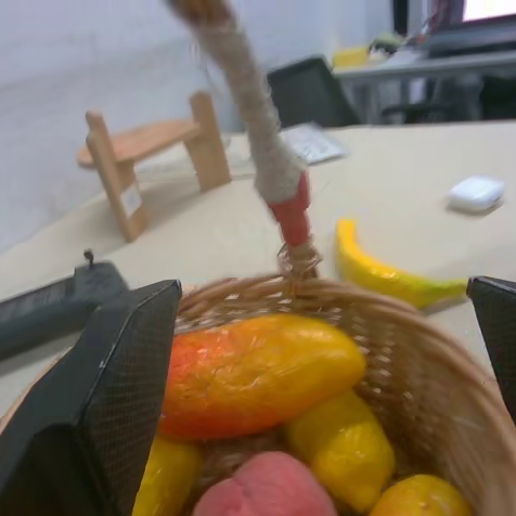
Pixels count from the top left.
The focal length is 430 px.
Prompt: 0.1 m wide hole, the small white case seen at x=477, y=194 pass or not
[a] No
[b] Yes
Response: b

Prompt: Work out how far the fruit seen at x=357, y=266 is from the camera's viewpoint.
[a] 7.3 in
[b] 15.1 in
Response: b

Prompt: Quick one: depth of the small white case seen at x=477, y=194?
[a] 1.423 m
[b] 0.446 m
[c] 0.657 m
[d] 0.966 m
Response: b

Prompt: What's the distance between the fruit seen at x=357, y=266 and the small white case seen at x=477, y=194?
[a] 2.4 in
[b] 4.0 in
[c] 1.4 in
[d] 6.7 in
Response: d

